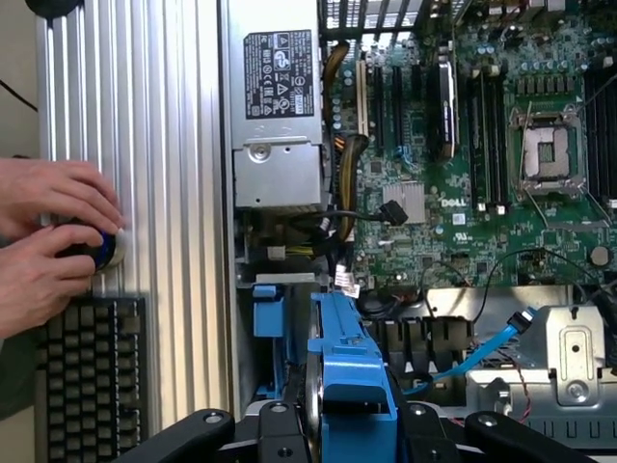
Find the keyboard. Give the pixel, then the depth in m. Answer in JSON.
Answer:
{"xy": [92, 376], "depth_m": 0.425}

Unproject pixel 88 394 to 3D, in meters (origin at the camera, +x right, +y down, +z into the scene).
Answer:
(-0.248, 0.179, 0.424)

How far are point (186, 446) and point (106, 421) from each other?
423mm

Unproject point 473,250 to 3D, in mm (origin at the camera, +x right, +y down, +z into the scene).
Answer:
(182, 16, 415)

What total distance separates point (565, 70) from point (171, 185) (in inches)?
18.28

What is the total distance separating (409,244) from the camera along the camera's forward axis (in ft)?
1.37

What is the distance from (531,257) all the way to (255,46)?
0.34 metres

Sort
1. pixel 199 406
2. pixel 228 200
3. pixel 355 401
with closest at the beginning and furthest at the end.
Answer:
1. pixel 355 401
2. pixel 228 200
3. pixel 199 406

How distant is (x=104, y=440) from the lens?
421 mm

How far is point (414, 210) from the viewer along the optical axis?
1.337ft

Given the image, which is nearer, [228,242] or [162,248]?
[228,242]

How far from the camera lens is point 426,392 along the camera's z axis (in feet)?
1.10

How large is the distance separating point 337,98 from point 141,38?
10.19 inches

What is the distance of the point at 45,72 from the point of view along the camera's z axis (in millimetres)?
468

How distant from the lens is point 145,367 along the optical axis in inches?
17.54

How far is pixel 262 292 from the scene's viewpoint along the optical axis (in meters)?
0.28

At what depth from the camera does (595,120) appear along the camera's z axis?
40.4 centimetres

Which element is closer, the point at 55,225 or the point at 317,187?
the point at 317,187
